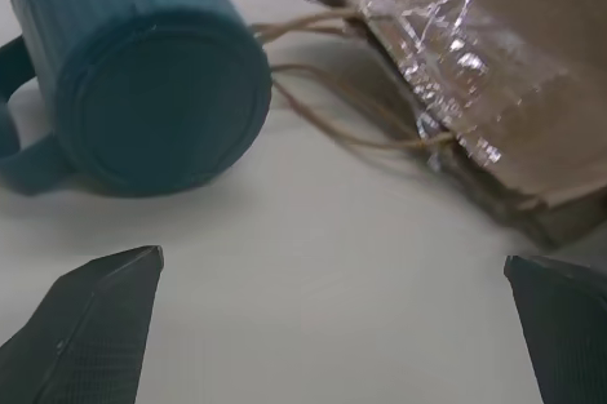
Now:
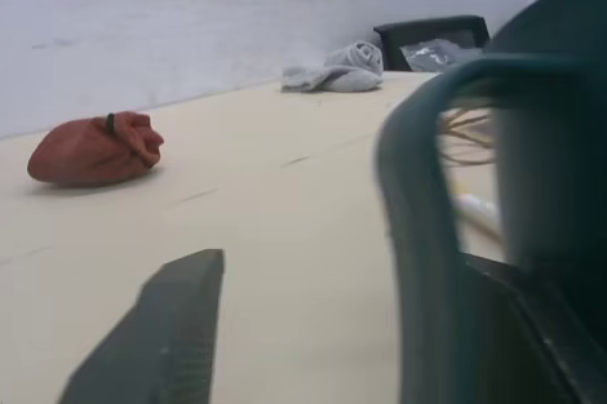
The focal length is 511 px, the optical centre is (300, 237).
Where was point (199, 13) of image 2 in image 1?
out of view
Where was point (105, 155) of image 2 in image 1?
out of view
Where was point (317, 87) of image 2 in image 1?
out of view
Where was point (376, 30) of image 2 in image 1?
out of view
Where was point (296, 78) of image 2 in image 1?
out of view
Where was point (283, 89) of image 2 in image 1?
out of view
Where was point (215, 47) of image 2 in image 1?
out of view
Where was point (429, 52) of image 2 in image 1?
out of view
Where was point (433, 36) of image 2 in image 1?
out of view
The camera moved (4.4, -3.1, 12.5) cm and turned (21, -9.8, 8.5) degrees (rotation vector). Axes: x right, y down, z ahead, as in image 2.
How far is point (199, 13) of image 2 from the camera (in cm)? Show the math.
Match in image 1: out of view, so can't triangulate
Estimated depth: about 77.5 cm
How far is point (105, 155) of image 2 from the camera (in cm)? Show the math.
Match in image 1: out of view, so can't triangulate
Estimated depth: about 36.6 cm
